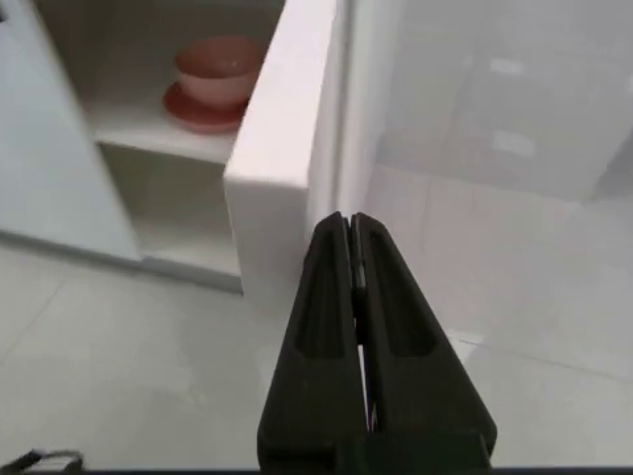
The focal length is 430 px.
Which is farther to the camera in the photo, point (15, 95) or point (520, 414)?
point (520, 414)

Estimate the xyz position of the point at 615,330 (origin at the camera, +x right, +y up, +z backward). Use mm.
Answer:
(618, -193, -878)

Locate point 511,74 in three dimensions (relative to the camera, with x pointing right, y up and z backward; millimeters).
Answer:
(432, 361, -947)

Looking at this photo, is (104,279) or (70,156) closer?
(70,156)

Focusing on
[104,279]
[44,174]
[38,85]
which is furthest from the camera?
[104,279]

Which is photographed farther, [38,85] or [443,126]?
[443,126]

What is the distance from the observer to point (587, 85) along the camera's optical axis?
929 mm

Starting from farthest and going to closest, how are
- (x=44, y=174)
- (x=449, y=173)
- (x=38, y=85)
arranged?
(x=449, y=173)
(x=44, y=174)
(x=38, y=85)

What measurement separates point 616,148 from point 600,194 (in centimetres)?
13.3

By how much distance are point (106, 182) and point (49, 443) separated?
0.462 m

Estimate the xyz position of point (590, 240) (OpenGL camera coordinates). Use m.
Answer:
(0.653, -0.008, -1.015)

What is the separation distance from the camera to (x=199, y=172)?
0.969m

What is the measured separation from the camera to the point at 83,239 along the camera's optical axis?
84.6cm

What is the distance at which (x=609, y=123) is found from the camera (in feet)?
3.208

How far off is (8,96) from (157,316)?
0.472m

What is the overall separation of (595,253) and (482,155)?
0.359 meters

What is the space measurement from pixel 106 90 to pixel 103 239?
0.278 m

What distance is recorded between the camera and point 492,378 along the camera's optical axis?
81.8 cm

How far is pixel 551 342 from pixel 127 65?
3.174 feet

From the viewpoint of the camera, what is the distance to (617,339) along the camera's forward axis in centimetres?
86.6

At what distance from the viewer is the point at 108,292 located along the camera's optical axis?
0.924m

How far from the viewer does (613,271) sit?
0.965 meters

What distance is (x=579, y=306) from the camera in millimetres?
912
